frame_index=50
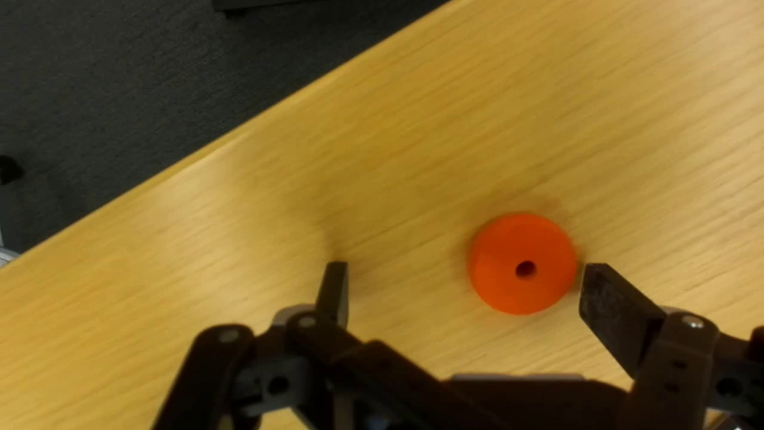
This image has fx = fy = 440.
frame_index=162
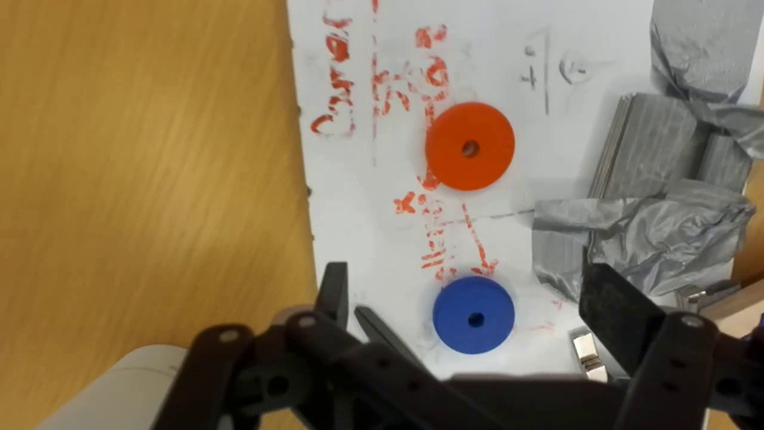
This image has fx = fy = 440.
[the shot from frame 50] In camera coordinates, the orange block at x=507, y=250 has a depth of 6 inches.
